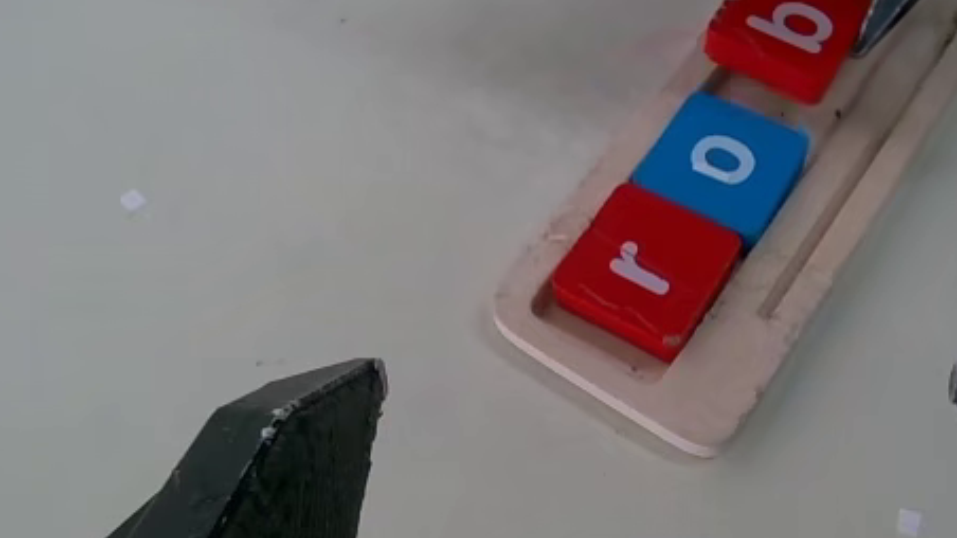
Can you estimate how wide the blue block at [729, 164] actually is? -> Probably around 31 mm.
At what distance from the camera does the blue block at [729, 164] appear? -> That's 185 mm.
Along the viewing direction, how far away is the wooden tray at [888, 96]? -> It's roughly 200 mm from the lens.
